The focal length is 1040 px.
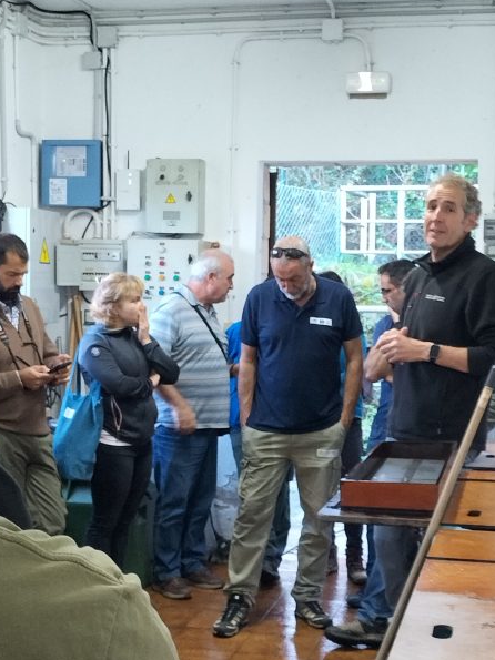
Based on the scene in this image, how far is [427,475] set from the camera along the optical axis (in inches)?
118

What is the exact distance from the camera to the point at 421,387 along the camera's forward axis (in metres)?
3.47

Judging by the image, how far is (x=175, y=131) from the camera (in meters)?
6.46

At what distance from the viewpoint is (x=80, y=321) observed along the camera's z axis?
654 centimetres

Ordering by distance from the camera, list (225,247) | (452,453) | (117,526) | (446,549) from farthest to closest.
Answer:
(225,247) > (117,526) > (452,453) > (446,549)

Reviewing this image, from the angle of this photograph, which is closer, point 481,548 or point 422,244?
point 481,548

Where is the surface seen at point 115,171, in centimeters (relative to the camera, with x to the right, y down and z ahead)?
(-81, -98, 653)

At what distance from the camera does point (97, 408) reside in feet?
14.2

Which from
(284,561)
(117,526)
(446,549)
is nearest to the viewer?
(446,549)

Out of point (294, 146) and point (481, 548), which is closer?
point (481, 548)

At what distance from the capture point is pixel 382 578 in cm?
394

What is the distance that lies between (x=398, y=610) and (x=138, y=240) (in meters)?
4.68

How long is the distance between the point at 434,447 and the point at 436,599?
56.3 inches

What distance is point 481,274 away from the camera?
135 inches

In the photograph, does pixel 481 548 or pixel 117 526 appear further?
pixel 117 526

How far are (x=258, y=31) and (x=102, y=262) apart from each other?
5.46 feet

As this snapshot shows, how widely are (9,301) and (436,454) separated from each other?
182 centimetres

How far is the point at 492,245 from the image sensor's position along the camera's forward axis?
5857 mm

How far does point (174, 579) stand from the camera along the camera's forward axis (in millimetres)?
4735

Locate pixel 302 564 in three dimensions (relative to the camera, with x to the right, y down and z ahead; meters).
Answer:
(0.23, 0.99, 4.34)

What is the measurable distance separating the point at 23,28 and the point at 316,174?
2.12 metres

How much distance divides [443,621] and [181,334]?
3082 mm

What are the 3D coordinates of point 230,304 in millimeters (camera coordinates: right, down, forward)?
(-105, -155, 6404)
